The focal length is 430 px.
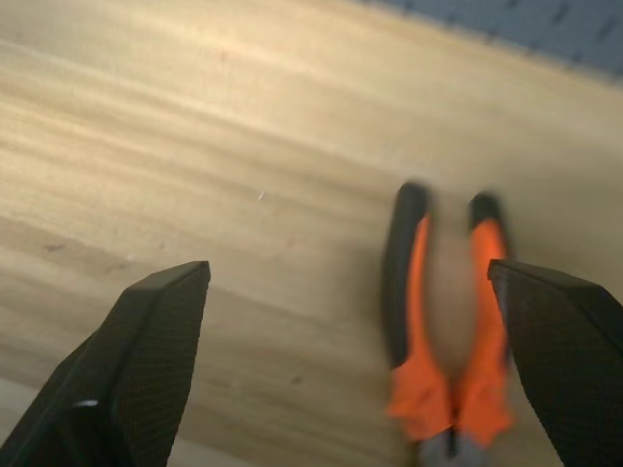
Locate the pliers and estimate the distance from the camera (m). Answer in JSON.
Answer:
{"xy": [423, 393], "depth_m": 0.141}

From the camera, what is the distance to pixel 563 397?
75 millimetres

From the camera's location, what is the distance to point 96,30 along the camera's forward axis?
177 millimetres

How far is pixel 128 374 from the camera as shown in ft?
0.200

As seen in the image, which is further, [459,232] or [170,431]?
[459,232]

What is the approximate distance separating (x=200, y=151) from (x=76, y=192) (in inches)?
1.93

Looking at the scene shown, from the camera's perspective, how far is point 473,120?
0.186 meters

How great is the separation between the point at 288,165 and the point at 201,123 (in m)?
0.040

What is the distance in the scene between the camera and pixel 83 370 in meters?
0.060

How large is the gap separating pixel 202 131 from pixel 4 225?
8.1 cm

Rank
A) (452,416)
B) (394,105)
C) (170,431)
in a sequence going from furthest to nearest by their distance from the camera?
(394,105)
(452,416)
(170,431)

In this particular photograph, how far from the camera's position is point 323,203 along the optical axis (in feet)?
0.554

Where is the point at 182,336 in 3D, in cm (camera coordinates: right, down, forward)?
(-2.5, 2.0, 8.2)

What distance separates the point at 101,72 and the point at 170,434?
155 mm

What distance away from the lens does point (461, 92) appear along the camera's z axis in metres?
0.189

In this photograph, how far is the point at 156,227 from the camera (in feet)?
0.520

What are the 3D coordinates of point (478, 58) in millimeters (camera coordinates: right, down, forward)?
(78, -81, 195)

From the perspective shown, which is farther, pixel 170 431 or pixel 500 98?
pixel 500 98
